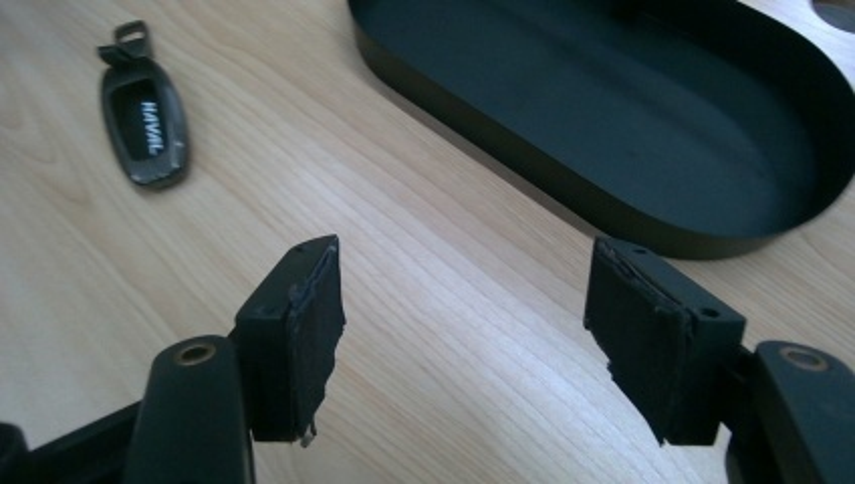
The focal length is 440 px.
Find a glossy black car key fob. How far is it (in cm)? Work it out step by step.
Position in the image: (140, 103)
Opposite edges: (105, 118), (176, 95)
Size in the image = √((176 − 105)² + (118 − 95)²) = 75 px
Real size ≈ 4.0 cm
Distance = focal length × real size ÷ size in the image = 440 × 4.0 ÷ 75 = 23.5 cm
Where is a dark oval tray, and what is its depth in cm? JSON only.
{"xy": [664, 107], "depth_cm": 25.3}
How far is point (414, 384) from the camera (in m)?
0.195
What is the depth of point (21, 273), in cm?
22.1
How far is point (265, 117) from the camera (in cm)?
25.8
